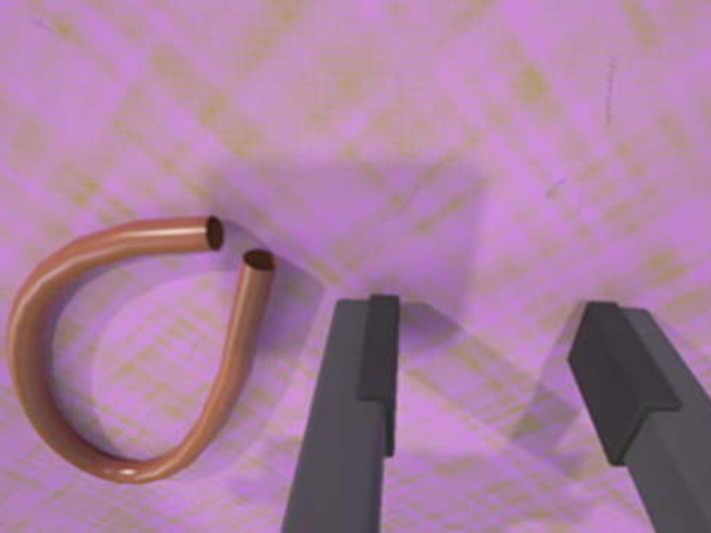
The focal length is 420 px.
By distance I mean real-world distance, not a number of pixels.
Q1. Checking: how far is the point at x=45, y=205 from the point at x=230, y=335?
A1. ~4.2 cm

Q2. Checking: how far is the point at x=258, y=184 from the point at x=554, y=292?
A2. ~6.0 cm

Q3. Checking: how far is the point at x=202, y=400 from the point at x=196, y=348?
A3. ~2.0 cm

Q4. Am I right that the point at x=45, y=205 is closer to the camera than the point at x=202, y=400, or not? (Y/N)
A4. Y

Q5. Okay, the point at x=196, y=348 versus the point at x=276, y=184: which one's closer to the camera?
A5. the point at x=276, y=184

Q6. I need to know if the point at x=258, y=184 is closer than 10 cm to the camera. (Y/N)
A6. Y

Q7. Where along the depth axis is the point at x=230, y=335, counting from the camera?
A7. ~9.0 cm

